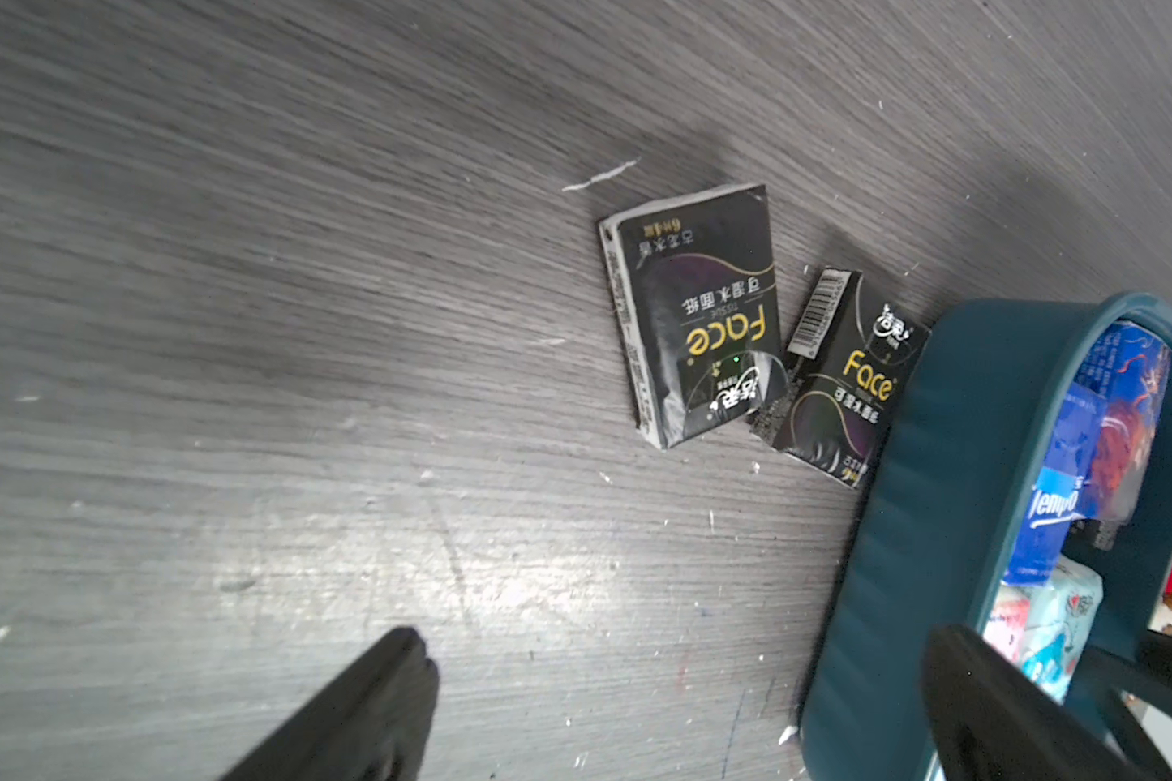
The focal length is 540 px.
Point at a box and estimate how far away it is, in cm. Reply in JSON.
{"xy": [947, 473], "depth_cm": 19.9}
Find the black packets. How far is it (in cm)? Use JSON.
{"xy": [696, 315], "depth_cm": 15.0}
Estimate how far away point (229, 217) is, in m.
0.114
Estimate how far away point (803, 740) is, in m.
0.240
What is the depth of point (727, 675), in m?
0.219
